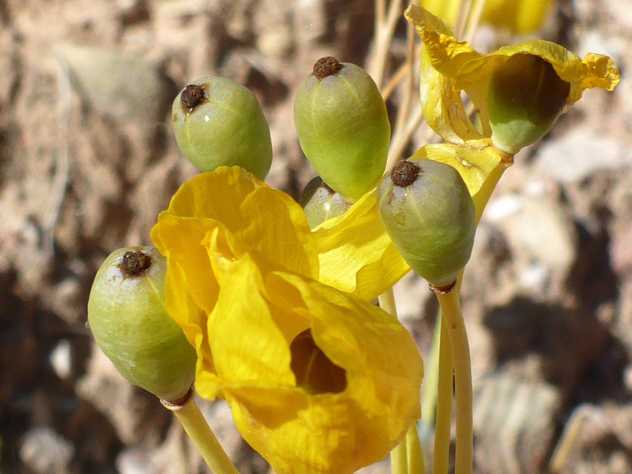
How long do you think the green seed pod at (x=140, y=323) is (cm)? Answer: Around 1.4 cm, longest side.
